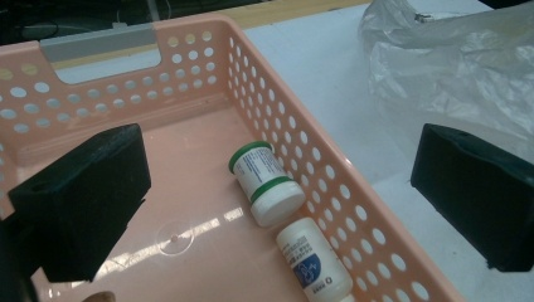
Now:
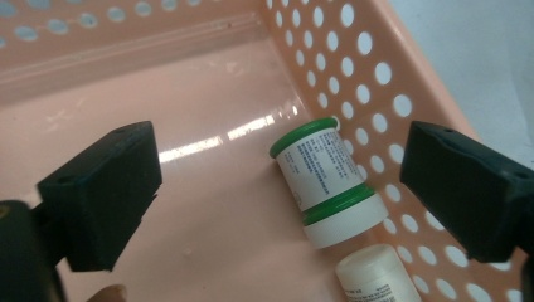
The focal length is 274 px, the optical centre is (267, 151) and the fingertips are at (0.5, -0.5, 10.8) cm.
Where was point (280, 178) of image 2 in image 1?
[240, 189]
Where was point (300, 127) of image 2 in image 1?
[243, 147]
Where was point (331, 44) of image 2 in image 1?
[260, 100]
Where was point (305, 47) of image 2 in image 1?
[250, 106]
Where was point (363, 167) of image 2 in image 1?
[289, 171]
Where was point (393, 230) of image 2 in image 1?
[312, 208]
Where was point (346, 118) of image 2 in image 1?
[275, 142]
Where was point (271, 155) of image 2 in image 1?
[230, 170]
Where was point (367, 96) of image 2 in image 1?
[279, 123]
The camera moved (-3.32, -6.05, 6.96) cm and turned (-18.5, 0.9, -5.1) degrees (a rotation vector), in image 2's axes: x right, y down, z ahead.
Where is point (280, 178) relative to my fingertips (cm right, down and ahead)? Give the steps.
Same point in image 1: (240, 189)
Lens distortion: small
With the camera's turn undone = (240, 189) rotated by (18.5, -0.9, 5.1) degrees = (236, 97)
Parallax in y = 97 - 178 = -81 px
Pixels from centre = 97 - 151 = -54 px
Depth = (focal length * move down - pixels from centre * move ahead) / parallax = (274 * (-6.05) - (-54) * 6.96) / (-81) = (-1657.7 - (-375.84)) / (-81) = -1281.86 / (-81) = 15.8 cm
Right of the camera = (x - centre x) * depth / focal length = (280 - 267) * 15.8 / 274 = 0.7 cm
Down from the camera = (y - centre y) * depth / focal length = (178 - 151) * 15.8 / 274 = 1.6 cm
From the fingertips = (right, down, depth) - fingertips = (0.7, 1.6, 15.8) - (0.5, -0.5, 10.8) = (0.2, 2.1, 5.0) cm
Between the fingers? no
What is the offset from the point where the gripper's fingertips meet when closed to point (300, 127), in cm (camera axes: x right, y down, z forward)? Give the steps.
Same point in image 1: (243, 147)
Lens distortion: small
With the camera's turn undone = (243, 147) rotated by (18.5, -0.9, 5.1) degrees = (242, 52)
Parallax in y = 52 - 127 = -75 px
Pixels from centre = 52 - 151 = -99 px
Depth = (focal length * move down - pixels from centre * move ahead) / parallax = (274 * (-6.05) - (-99) * 6.96) / (-75) = (-1657.7 - (-689.04)) / (-75) = -968.66 / (-75) = 12.9 cm
Right of the camera = (x - centre x) * depth / focal length = (300 - 267) * 12.9 / 274 = 1.6 cm
Down from the camera = (y - centre y) * depth / focal length = (127 - 151) * 12.9 / 274 = -1.1 cm
From the fingertips = (right, down, depth) - fingertips = (1.6, -1.1, 12.9) - (0.5, -0.5, 10.8) = (1.1, -0.6, 2.1) cm
Between the fingers? no
